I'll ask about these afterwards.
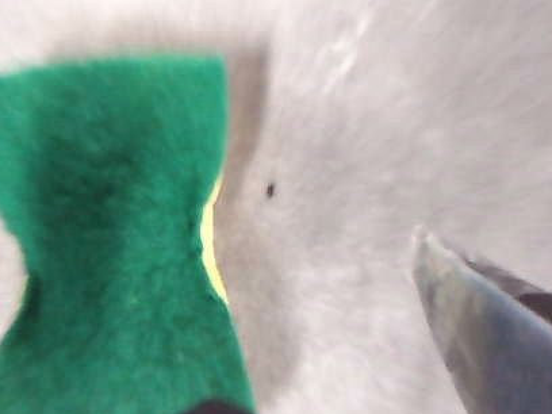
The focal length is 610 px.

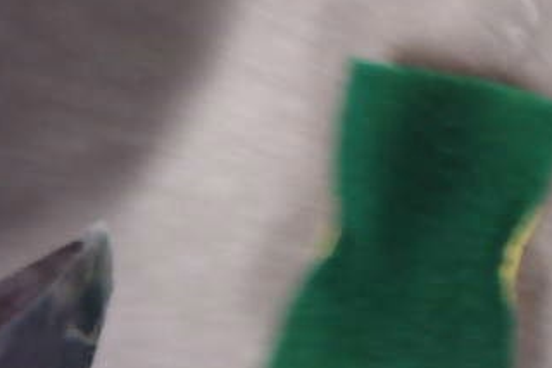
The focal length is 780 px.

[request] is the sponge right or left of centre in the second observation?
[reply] right
